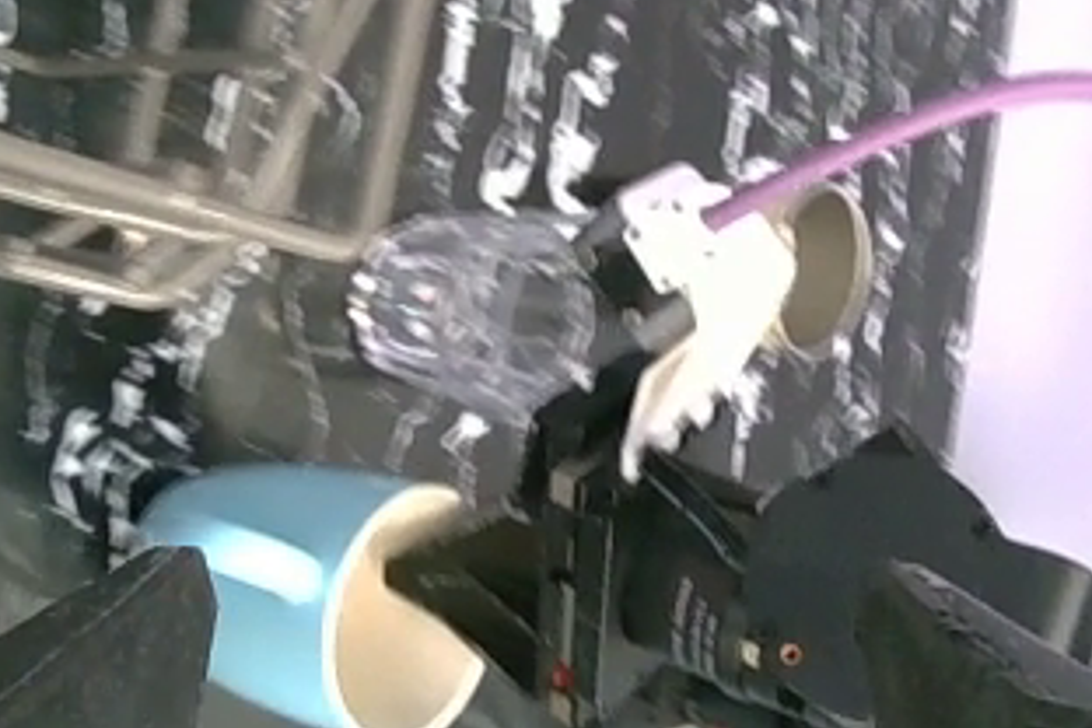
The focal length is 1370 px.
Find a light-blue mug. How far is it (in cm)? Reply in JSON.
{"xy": [323, 649], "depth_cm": 38.7}
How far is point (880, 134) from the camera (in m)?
0.34
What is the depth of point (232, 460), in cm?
49.3
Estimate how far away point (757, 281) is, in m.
0.36
